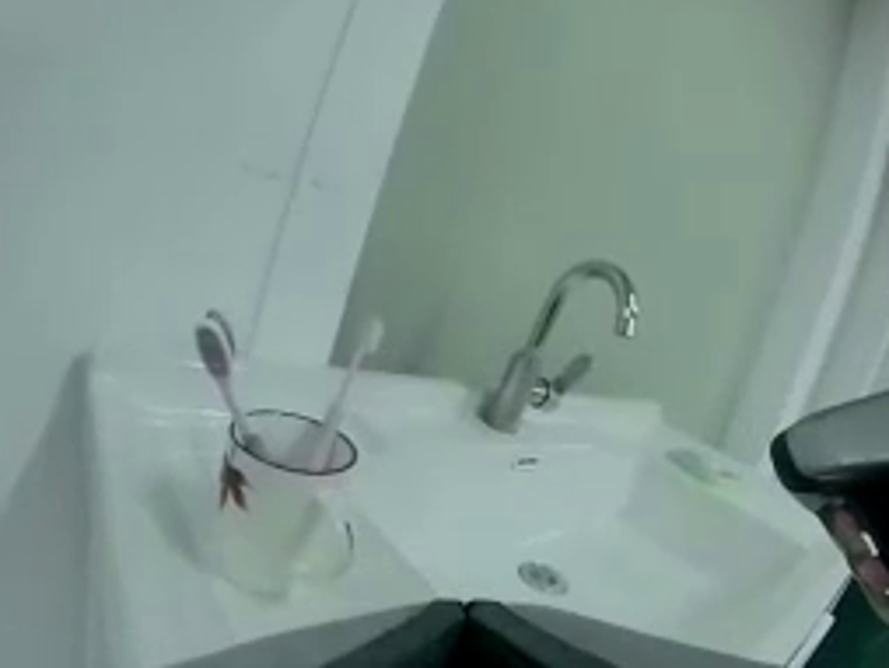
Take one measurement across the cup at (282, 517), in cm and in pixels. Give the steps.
Real span ≈ 11.1 cm
Edges: (279, 597), (286, 415)
Span in pixels = √((286 − 279)² + (597 − 415)²) = 182 px
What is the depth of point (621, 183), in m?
0.99
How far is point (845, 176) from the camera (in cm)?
147.2
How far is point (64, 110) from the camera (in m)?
0.37
